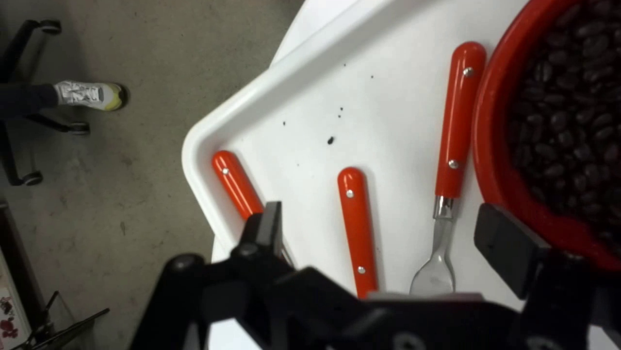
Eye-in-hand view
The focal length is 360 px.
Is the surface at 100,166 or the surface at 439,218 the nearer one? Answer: the surface at 439,218
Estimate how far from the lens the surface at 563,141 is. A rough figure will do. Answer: 16 cm
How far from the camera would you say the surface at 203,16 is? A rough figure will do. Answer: 112 cm
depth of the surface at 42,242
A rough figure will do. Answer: 162 cm
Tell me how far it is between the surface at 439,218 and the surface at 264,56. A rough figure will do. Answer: 96 cm
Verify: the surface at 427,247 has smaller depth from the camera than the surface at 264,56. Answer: yes
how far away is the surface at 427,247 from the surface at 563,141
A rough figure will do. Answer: 9 cm
